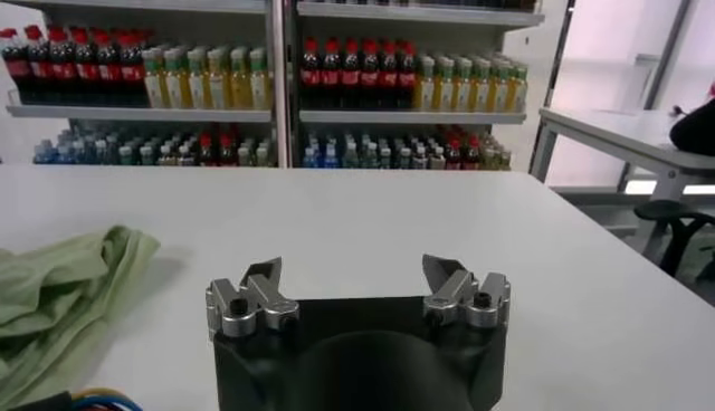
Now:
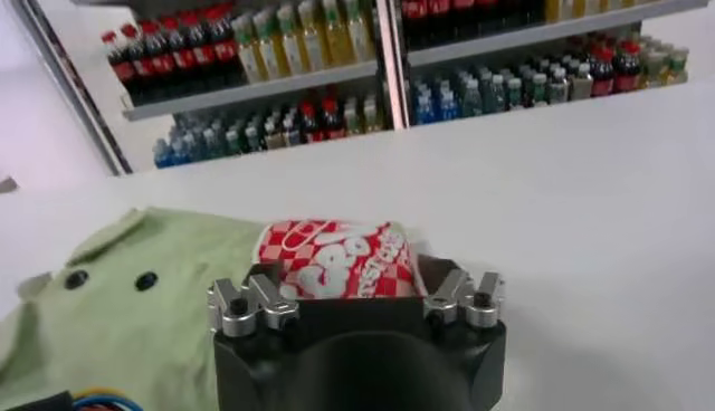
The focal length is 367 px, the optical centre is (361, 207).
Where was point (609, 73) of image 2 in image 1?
[457, 157]
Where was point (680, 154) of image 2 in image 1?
[362, 210]
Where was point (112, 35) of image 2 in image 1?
[12, 32]
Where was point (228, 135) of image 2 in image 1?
[122, 150]
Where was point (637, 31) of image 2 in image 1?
[487, 131]
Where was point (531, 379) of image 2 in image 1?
[172, 304]
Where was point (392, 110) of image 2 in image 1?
[279, 155]
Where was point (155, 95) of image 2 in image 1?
[49, 98]
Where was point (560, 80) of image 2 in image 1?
[420, 156]
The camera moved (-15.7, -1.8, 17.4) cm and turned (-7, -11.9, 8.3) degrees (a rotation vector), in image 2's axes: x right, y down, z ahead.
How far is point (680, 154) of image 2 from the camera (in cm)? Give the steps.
Same point in image 1: (362, 210)
Lens distortion: small
Corrected for the turn = (362, 210) rotated by (7, 11.9, -8.3) degrees = (437, 159)
Disparity in x = 437 − 680 = -243 px
Pixels from centre = 437 − 361 = 76 px
Depth = (focal length × move right − pixels from centre × move ahead) ÷ disparity = (367 × (-15.7) − 76 × 17.4) ÷ (-243) = (-5761.9 − 1322.4) ÷ (-243) = -7084.3 ÷ (-243) = 29.2 cm
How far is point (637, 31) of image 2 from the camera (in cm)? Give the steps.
Same point in image 1: (487, 131)
Lens distortion: small
Corrected for the turn = (487, 131) rotated by (7, 11.9, -8.3) degrees = (569, 46)
Disparity in x = 569 − 637 = -68 px
Pixels from centre = 569 − 361 = 208 px
Depth = (focal length × move right − pixels from centre × move ahead) ÷ disparity = (367 × (-15.7) − 208 × 17.4) ÷ (-68) = (-5761.9 − 3619.2) ÷ (-68) = -9381.1 ÷ (-68) = 138.0 cm
